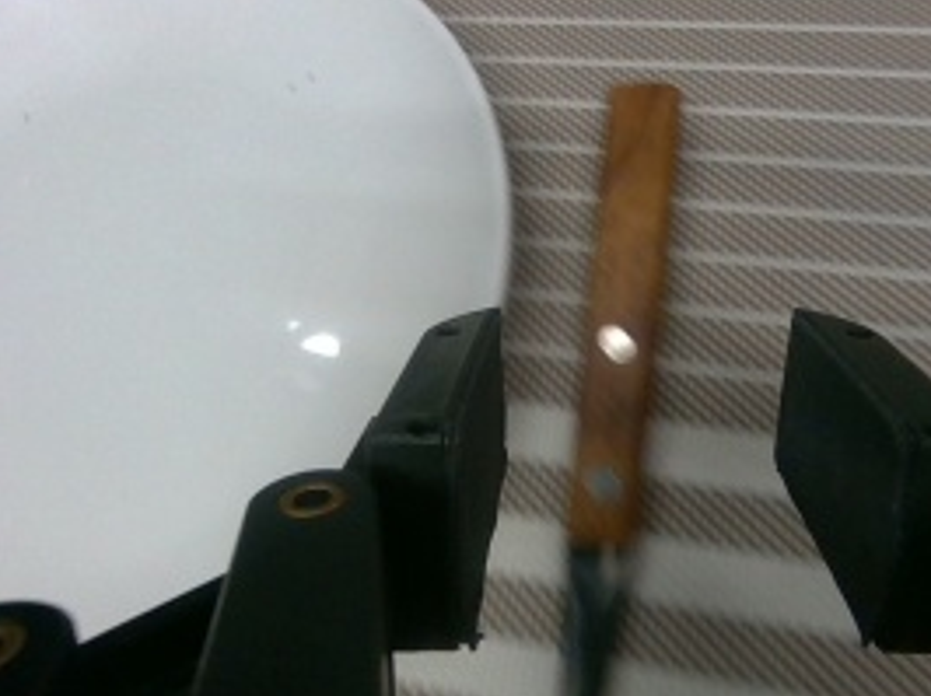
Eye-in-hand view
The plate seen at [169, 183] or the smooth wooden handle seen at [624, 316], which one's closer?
The smooth wooden handle.
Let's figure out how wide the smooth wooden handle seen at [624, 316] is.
1.5 centimetres.
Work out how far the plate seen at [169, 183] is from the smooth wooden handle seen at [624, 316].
12.2 centimetres.
